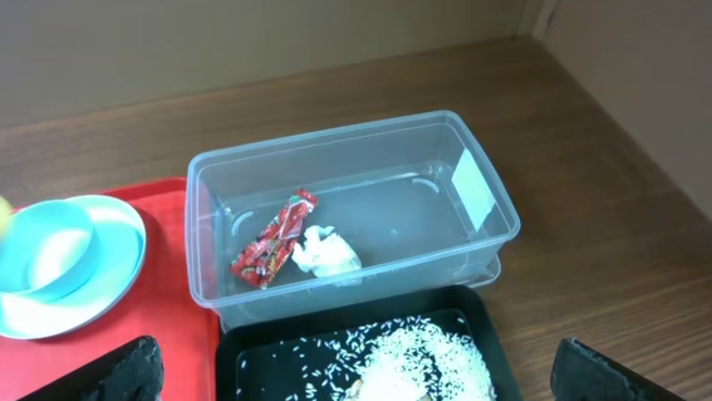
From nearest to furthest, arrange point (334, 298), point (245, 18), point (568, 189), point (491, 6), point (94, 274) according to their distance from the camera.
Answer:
1. point (334, 298)
2. point (94, 274)
3. point (568, 189)
4. point (245, 18)
5. point (491, 6)

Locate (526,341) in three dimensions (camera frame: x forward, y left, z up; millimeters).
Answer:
(424, -180, -148)

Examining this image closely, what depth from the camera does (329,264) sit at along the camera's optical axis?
0.442 metres

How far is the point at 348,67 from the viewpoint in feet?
2.309

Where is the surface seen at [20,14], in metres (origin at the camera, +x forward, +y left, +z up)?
(0.515, 0.424, 0.235)

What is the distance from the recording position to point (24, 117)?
0.618 meters

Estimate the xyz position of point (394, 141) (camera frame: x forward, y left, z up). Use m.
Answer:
(0.496, -0.047, 0.071)

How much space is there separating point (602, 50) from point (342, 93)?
41.1 centimetres

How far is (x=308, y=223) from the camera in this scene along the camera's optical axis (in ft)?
1.657

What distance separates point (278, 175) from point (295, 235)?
7.7 centimetres

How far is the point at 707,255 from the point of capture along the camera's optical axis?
487 mm

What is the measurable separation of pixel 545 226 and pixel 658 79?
0.267 metres

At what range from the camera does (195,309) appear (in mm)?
444

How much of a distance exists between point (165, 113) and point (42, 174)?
18.6 cm

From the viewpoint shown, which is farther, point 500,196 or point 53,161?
point 53,161

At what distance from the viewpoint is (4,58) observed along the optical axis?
0.550 meters

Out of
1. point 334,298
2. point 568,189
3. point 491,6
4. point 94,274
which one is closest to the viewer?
point 334,298

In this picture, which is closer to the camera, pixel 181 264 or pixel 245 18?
pixel 181 264

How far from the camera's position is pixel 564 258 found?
48.4 cm

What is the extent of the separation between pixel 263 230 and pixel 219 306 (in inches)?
6.27

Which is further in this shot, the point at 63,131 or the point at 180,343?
the point at 63,131

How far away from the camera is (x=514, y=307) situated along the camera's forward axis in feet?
1.467

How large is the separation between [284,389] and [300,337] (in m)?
0.052
